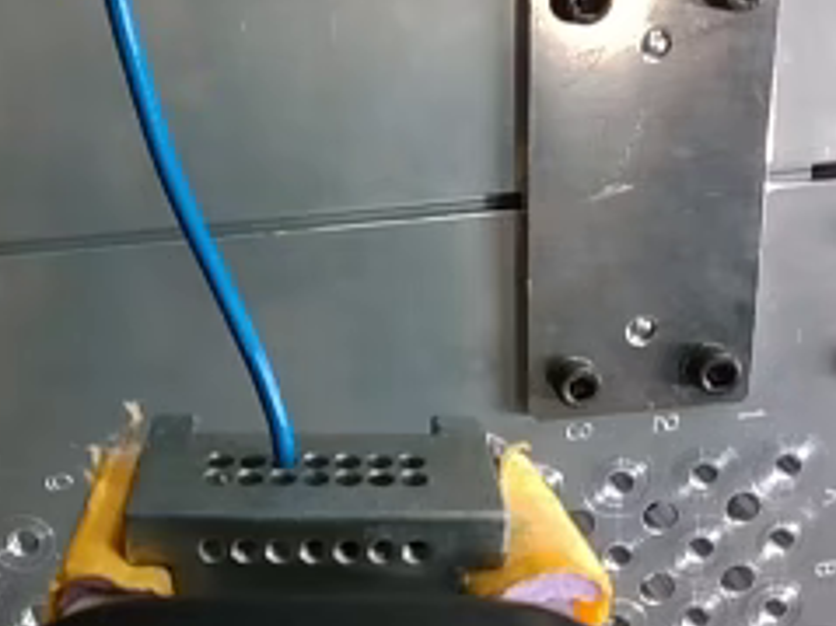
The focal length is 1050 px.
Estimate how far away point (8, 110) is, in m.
0.210
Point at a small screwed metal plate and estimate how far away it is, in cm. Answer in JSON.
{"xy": [648, 173], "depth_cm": 21.9}
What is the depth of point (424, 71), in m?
0.213
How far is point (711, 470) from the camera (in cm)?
25.1
